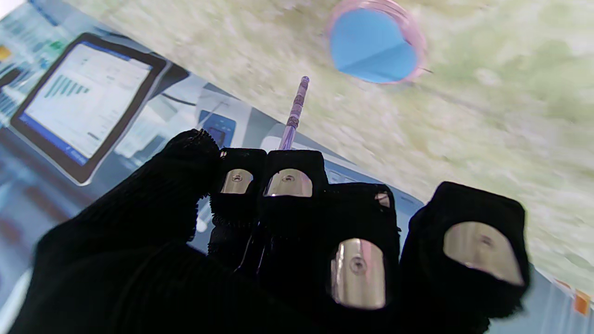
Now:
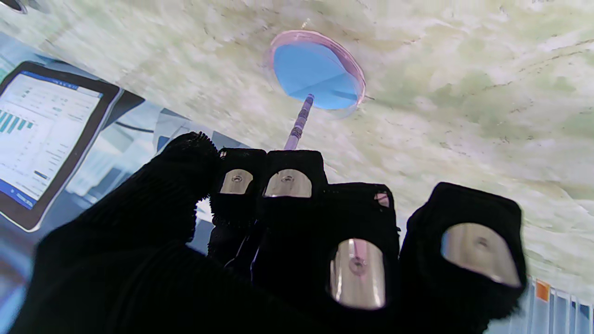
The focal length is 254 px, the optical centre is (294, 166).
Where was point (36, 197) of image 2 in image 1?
[88, 156]
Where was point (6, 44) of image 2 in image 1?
[69, 15]
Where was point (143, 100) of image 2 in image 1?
[188, 74]
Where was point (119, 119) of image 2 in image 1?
[165, 91]
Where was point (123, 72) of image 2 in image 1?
[176, 44]
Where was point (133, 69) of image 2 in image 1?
[187, 41]
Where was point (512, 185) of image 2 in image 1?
[569, 175]
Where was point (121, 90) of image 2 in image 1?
[170, 63]
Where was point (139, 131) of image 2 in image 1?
[183, 103]
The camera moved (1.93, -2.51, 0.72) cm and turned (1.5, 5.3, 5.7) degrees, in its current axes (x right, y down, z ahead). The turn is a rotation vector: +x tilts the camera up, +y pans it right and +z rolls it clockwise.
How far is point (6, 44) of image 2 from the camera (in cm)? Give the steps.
Match in image 1: (69, 15)
Lens distortion: too large to triangulate
Depth by eye: about 73.7 cm
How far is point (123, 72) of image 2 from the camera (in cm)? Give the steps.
Match in image 1: (176, 44)
Lens distortion: small
Without the rotation = (176, 44) rotated by (-1.5, -5.3, -5.7) degrees = (136, 60)
Disparity in x = 136 - 123 = 13 px
Pixels from centre = 136 - 294 = -158 px
Depth = (focal length * move right - pixels from centre * move ahead) / disparity = (254 * 1.93 - (-158) * 0.72) / 13 = (490.22 - (-113.76)) / 13 = 603.98 / 13 = 46.5 cm
